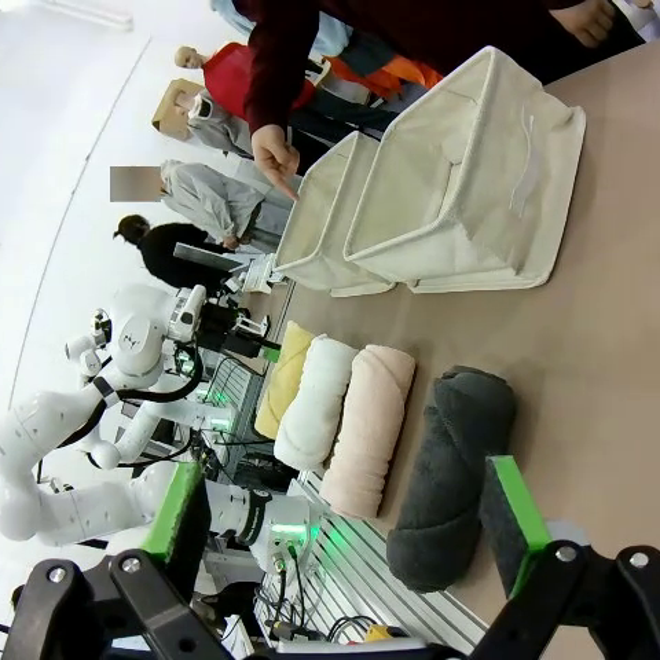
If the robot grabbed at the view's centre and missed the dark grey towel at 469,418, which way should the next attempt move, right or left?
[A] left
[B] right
[B] right
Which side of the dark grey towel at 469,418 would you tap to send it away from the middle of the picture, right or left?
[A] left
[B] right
[A] left
